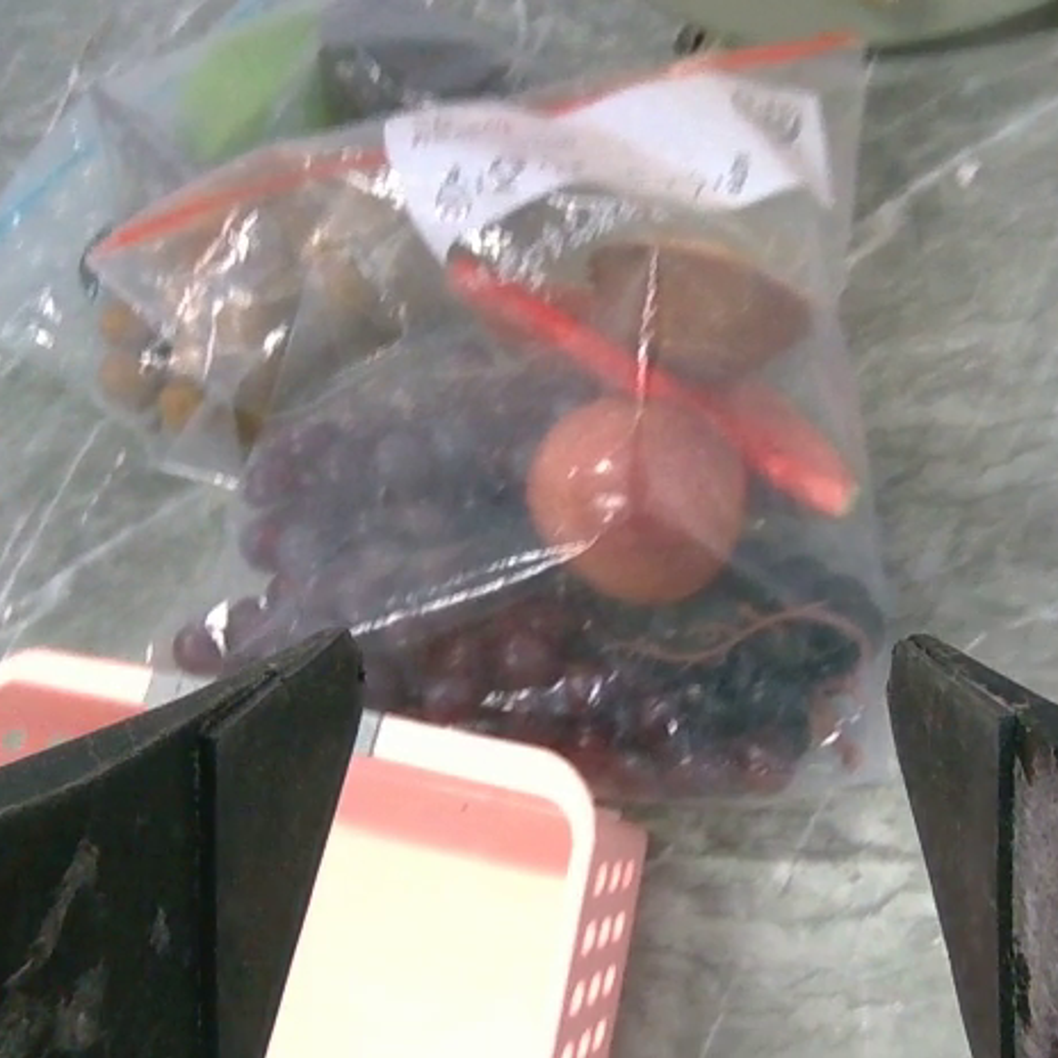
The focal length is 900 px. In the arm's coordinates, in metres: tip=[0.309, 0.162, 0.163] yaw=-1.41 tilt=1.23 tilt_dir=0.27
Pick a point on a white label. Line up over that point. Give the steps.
White label: pixel (714, 142)
Going straight down, the gripper lands at: (755, 725)
Offset right in the image ≈ 0.002 m
Offset up in the image ≈ 0.161 m
Image right, in the arm's axes = (cos(yaw), sin(yaw)) = (cos(-1.41), sin(-1.41)) = (0.160, -0.987)
Image up, in the arm's axes = (-sin(yaw), cos(yaw)) = (0.987, 0.160)
Move = offset right × image right + offset up × image up = 0.002 × (0.160, -0.987) + 0.161 × (0.987, 0.160) = (0.159, 0.024) m
Goal = tip + move = (0.309, 0.162) + (0.159, 0.024) = (0.468, 0.186) m
Distance to move = √(0.159² + 0.024²) = 0.161 m
Lined up before the move (within 0.02 m)? 0.161 ≥ 0.02, so no
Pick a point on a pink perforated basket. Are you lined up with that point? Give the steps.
Pink perforated basket: pixel (466, 936)
Going straight down, the gripper lands at: (755, 725)
Offset right in the image ≈ -0.106 m
Offset up in the image ≈ -0.061 m
Image right, in the arm's axes = (cos(yaw), sin(yaw)) = (cos(-1.41), sin(-1.41)) = (0.160, -0.987)
Image up, in the arm's axes = (-sin(yaw), cos(yaw)) = (0.987, 0.160)
Move = offset right × image right + offset up × image up = -0.106 × (0.160, -0.987) + (-0.061) × (0.987, 0.160) = (-0.077, 0.095) m
Goal = tip + move = (0.309, 0.162) + (-0.077, 0.095) = (0.232, 0.257) m
Distance to move = √((-0.077)² + 0.095²) = 0.122 m
Lined up (within 0.02 m)? 0.122 ≥ 0.02, so no
